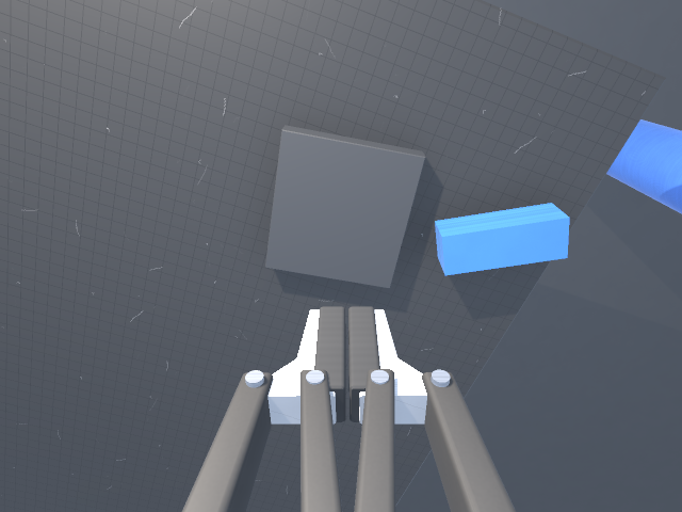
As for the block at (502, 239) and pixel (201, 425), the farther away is pixel (201, 425).
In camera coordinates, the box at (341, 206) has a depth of 358 mm.
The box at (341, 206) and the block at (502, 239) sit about 132 mm from each other.
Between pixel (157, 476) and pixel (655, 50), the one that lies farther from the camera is pixel (655, 50).
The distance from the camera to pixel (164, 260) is 406 mm.
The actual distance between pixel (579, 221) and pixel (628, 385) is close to 723 mm.
